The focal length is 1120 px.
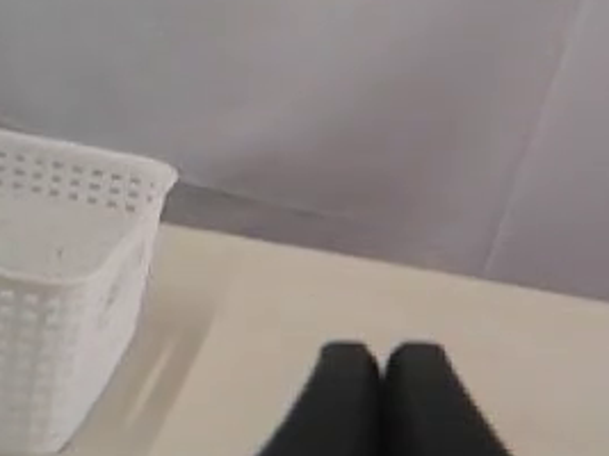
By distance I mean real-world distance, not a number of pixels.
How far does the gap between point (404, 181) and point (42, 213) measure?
0.53 metres

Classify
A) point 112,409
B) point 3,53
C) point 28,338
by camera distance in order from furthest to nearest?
point 3,53 → point 112,409 → point 28,338

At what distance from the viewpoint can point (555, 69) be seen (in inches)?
39.36

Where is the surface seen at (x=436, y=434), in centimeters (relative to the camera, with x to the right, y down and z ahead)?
(1.1, 1.8, 9.8)

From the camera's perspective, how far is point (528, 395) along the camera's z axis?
59.7cm

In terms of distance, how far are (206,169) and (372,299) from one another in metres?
0.44

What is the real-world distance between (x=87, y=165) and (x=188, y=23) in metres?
0.47

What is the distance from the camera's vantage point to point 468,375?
60.5 cm

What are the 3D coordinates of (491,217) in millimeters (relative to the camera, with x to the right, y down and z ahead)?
(179, -10, 1069)

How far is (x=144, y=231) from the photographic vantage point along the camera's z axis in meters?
0.53

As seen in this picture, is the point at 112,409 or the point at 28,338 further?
the point at 112,409

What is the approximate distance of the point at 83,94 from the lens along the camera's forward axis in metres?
1.05

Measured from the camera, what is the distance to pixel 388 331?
63.6cm

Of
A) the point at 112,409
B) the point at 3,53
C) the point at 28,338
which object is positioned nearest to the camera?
the point at 28,338

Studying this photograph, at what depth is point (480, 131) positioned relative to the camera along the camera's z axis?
1035 mm

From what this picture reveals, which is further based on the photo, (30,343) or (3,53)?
(3,53)

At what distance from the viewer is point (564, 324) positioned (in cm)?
67.8

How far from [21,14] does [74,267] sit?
1.623 ft

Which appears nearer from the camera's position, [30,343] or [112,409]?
[30,343]

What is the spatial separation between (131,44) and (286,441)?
962 millimetres

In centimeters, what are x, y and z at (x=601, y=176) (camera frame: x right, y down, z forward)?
(27.4, -4.7, 102.7)

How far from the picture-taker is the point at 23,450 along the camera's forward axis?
48.3 centimetres

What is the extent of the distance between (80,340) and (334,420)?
0.38m
